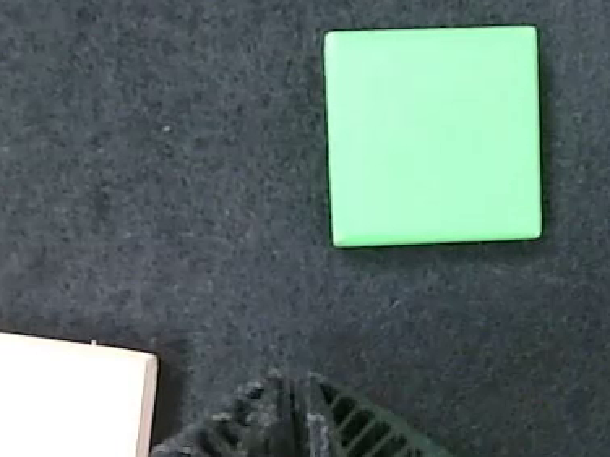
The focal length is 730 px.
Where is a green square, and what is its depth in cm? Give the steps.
Position in the image: (435, 136)
Endpoints: (429, 27), (437, 244)
Apparent size = sqrt((437 - 429)^2 + (244 - 27)^2) = 217 px
True size ≈ 3.6 cm
Depth = focal length * true size / apparent size = 730 * 3.6 / 217 = 12.1 cm
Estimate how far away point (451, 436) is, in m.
0.136
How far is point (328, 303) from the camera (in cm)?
13.5
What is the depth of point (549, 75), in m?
0.134
